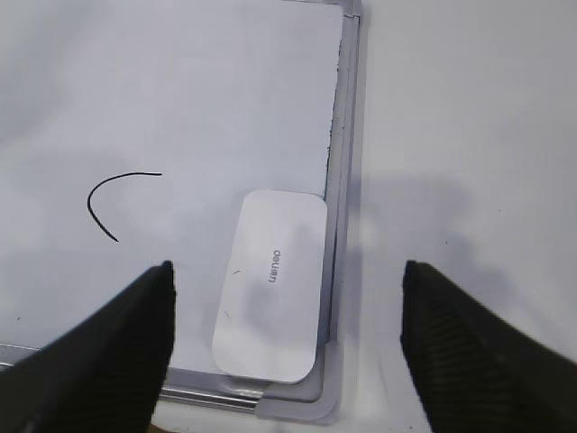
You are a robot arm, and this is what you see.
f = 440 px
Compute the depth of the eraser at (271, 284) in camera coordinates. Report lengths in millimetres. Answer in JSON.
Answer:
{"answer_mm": 279}
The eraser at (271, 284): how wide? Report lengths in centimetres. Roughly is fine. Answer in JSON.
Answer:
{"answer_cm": 6}
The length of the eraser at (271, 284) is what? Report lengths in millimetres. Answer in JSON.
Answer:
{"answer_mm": 131}
